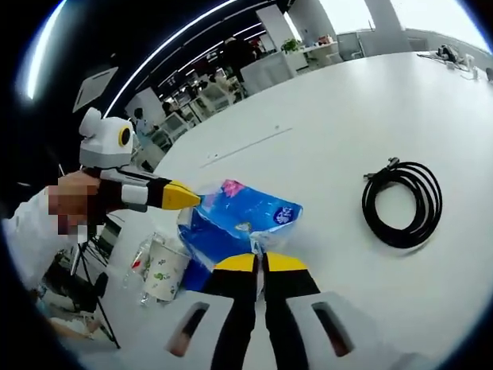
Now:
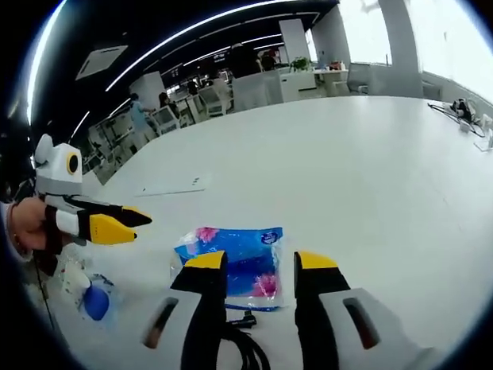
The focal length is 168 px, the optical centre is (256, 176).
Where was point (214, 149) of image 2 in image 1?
[273, 110]
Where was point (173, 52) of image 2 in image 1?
[161, 65]
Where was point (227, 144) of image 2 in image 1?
[282, 105]
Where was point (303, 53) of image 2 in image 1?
[289, 35]
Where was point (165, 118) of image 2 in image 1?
[173, 126]
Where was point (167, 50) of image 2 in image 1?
[155, 63]
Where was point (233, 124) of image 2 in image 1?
[270, 96]
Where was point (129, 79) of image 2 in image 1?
[124, 101]
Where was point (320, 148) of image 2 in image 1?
[359, 90]
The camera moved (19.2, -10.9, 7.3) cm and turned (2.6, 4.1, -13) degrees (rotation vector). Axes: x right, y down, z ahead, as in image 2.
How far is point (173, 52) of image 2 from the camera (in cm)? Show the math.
Match in image 1: (161, 65)
Lens distortion: too large to triangulate
Depth ≈ 391.9 cm
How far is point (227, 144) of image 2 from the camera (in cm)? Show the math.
Match in image 1: (282, 105)
Lens distortion: too large to triangulate
Depth ≈ 50.0 cm
